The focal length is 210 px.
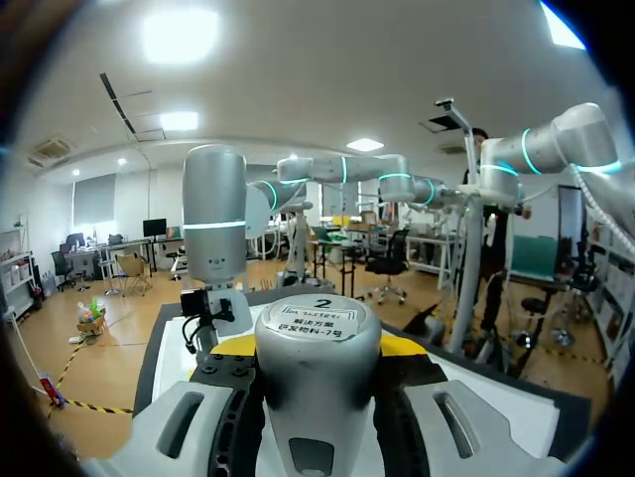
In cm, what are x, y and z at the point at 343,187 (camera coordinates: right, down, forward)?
(53.0, -147.0, 509.8)

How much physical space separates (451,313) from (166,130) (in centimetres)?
491.8

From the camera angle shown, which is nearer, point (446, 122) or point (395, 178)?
point (395, 178)

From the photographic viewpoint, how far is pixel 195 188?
9.15 inches

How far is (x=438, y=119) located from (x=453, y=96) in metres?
0.723

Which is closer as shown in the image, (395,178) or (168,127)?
(395,178)

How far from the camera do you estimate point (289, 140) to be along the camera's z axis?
381.1 centimetres

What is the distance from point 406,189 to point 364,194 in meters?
4.725

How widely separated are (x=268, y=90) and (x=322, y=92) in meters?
0.686

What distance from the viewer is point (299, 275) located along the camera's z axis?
8.268 ft

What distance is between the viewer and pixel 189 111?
205.3 cm

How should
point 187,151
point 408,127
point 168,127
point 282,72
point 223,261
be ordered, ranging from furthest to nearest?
point 187,151 > point 408,127 > point 168,127 > point 282,72 > point 223,261

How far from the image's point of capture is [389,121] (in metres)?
2.872

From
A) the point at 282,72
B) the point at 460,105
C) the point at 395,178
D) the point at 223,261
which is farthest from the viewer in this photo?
the point at 460,105

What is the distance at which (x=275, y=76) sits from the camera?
1.714 metres

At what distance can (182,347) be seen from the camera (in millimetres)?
408

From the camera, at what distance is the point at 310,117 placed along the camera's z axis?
286.6 cm

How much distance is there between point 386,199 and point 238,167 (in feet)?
2.003

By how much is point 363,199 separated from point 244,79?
13.666ft

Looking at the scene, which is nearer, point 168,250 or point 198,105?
point 198,105

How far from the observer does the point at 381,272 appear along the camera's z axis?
2500 millimetres

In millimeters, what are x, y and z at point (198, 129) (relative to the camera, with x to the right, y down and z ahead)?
(-2095, -1974, 2705)

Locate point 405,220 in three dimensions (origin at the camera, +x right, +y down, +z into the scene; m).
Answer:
(1.505, -0.474, 3.602)
